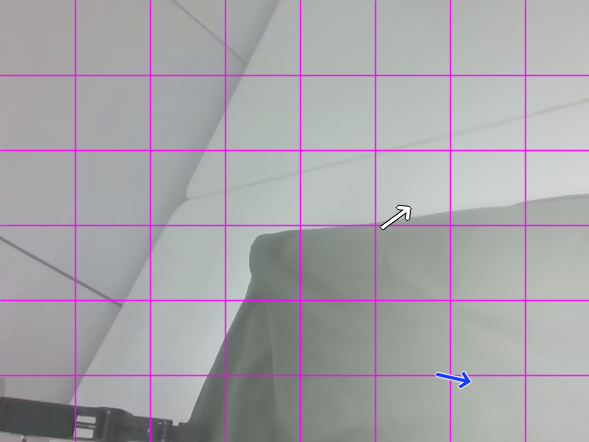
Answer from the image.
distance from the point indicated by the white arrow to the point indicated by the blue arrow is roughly 17 centimeters
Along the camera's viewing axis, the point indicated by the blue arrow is 42 centimeters out.
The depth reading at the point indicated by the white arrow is 56 centimeters.
